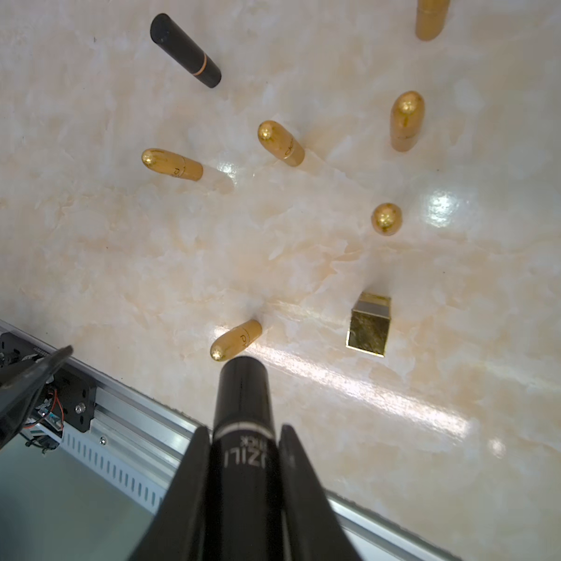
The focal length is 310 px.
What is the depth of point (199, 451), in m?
0.084
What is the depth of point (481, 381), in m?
0.226
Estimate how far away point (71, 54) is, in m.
0.375
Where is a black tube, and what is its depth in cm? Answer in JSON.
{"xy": [242, 534], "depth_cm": 6.1}
